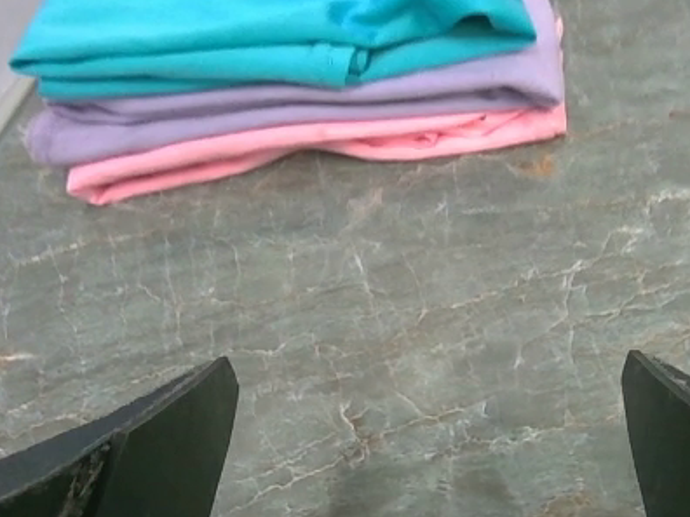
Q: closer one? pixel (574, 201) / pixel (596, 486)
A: pixel (596, 486)
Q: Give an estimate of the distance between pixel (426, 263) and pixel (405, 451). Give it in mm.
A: approx. 78 mm
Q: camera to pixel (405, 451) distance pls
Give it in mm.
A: approx. 226 mm
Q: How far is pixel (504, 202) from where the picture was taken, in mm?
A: approx. 283 mm
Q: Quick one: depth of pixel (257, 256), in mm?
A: approx. 289 mm
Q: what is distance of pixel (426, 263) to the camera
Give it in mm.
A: approx. 271 mm
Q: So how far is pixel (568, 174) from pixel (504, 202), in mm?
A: approx. 32 mm
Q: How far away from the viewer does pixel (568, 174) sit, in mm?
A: approx. 286 mm
